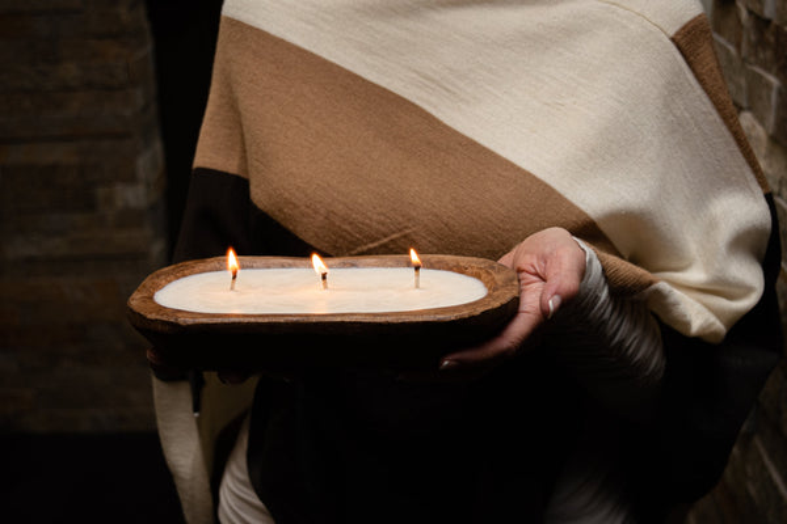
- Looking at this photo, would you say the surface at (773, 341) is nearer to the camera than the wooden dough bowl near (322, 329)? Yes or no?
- No.
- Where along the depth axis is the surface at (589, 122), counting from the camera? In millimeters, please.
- 1074 mm.
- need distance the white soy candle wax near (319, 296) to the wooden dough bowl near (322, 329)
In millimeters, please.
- 63 mm.
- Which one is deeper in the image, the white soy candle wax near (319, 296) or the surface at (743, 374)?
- The surface at (743, 374).
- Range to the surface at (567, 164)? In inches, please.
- 42.0 in.
